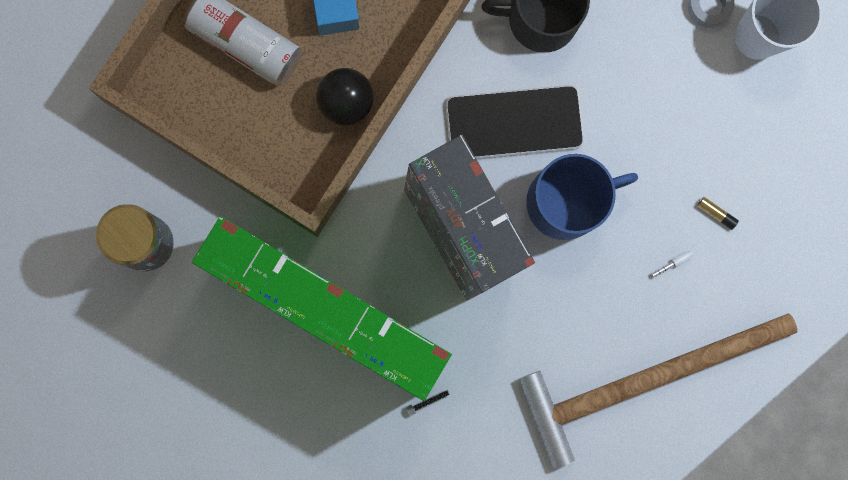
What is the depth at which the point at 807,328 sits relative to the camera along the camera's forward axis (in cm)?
153.8

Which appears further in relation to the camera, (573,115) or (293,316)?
(573,115)

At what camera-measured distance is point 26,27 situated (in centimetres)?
153.2

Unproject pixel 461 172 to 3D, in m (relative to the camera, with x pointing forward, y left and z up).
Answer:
(1.314, -0.038, 0.068)

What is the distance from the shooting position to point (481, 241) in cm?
130.9

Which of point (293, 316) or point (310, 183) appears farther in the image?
point (310, 183)

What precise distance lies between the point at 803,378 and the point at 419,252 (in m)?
1.037

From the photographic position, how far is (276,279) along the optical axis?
133.9 cm

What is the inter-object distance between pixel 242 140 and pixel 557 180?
375mm

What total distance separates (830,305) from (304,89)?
67.5cm

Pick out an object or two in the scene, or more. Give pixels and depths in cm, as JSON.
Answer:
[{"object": "can", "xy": [134, 238], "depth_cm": 139.4}, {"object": "mug", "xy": [573, 196], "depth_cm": 153.6}]

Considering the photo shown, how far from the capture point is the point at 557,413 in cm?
149.2

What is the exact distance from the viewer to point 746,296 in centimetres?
153.8

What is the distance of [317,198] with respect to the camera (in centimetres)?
152.5

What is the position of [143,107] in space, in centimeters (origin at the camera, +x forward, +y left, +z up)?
(152.6, 33.0, 15.6)

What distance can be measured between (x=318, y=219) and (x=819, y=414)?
1.206 metres

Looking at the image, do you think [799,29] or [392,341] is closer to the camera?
[392,341]

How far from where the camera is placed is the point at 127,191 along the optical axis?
1.520 meters
